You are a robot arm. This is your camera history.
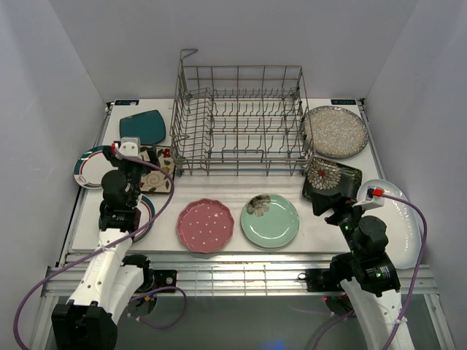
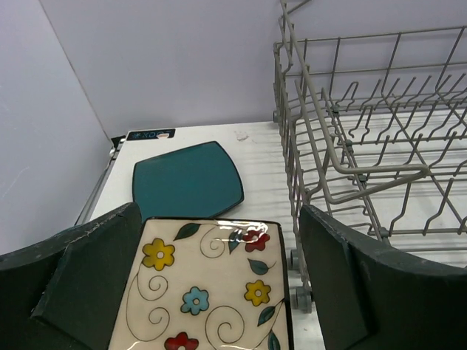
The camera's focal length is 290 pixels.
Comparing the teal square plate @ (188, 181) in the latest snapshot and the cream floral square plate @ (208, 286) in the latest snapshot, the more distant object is the teal square plate.
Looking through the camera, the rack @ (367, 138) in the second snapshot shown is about 0.56 m away.
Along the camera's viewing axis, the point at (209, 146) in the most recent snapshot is 0.57 m out.
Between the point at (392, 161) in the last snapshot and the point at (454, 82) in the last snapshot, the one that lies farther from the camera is the point at (454, 82) in the last snapshot.
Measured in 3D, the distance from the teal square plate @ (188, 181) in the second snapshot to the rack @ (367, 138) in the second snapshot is 0.35 m.
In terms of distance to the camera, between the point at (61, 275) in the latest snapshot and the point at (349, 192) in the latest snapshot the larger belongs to the point at (349, 192) in the latest snapshot.
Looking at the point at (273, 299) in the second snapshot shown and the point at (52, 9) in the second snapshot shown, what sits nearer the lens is the point at (273, 299) in the second snapshot shown.
